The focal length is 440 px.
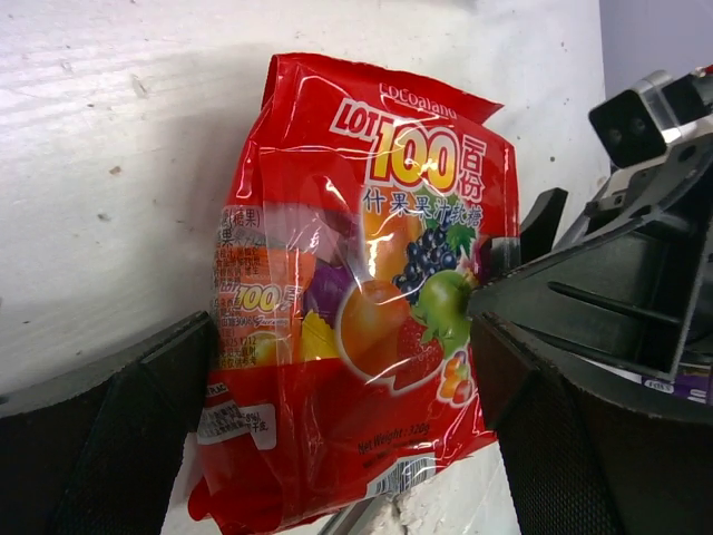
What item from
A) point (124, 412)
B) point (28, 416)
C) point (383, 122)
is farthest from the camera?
point (383, 122)

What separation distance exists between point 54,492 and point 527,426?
3.70 inches

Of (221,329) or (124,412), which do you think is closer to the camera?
(124,412)

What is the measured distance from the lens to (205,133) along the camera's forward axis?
160mm

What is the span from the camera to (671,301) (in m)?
0.17

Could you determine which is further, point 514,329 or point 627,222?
point 627,222

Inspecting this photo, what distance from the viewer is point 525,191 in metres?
0.39

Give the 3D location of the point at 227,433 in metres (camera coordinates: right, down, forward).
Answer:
(-0.042, 0.050, 0.134)

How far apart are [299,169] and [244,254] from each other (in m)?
0.03

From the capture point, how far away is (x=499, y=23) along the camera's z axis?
336 millimetres

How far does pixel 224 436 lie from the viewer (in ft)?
0.44

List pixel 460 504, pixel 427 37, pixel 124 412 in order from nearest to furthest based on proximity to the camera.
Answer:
pixel 124 412, pixel 427 37, pixel 460 504

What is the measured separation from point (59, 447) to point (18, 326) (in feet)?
0.22

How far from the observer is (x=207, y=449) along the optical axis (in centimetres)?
13.7

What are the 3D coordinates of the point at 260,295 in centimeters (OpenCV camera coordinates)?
(-3.2, 0.8, 13.4)

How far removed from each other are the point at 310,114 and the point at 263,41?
0.06 metres

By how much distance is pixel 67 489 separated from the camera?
7.4cm

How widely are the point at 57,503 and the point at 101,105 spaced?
0.11 meters

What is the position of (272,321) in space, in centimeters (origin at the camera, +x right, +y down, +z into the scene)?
(-2.8, 1.5, 13.3)

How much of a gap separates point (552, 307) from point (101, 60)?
7.22 inches

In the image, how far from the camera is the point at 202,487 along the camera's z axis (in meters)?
0.16

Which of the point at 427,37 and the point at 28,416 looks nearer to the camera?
the point at 28,416

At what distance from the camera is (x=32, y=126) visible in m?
0.12
